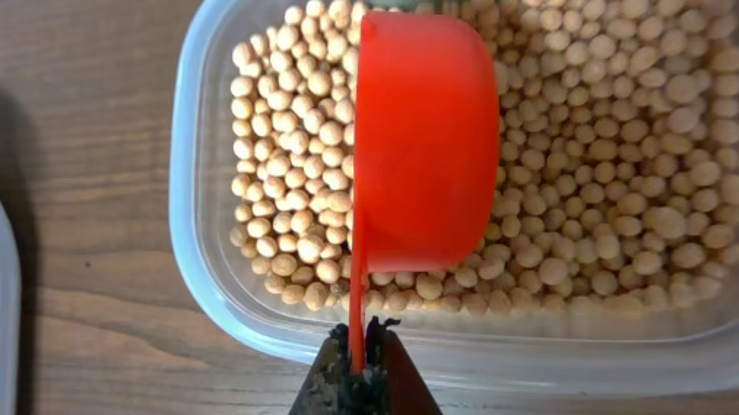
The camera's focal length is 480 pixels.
pixel <53, 284> depth from viewpoint: 0.230 m
estimated 3D distance, pixel <53, 284> to pixel <399, 323>: 0.191 m
Euclidean distance pixel <690, 0> to pixel <164, 114>: 0.206 m
pixel <164, 114> distance from lens: 0.222 m
pixel <399, 323> distance to camera: 0.138 m
